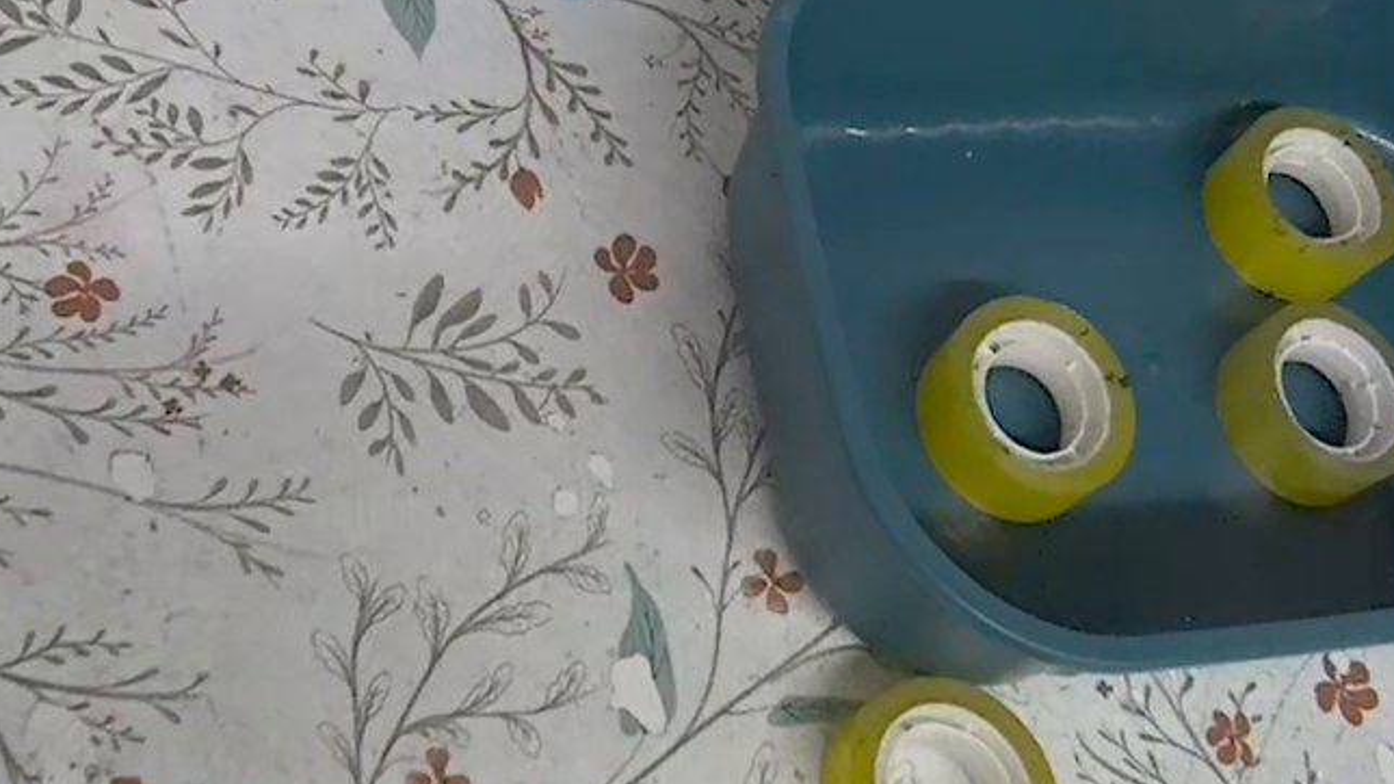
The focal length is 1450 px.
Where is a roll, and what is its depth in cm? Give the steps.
Location: (1031, 341)
Endpoints: (950, 336), (1103, 489)
Span in the image = sqrt((1103 - 950)**2 + (489 - 336)**2) = 216 px
Physical span ~ 4.9 cm
Distance = focal length * physical span / span in the image = 1450 * 4.9 / 216 = 32.9 cm
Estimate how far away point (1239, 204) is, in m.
0.391
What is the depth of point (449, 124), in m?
0.361
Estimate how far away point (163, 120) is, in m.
0.343
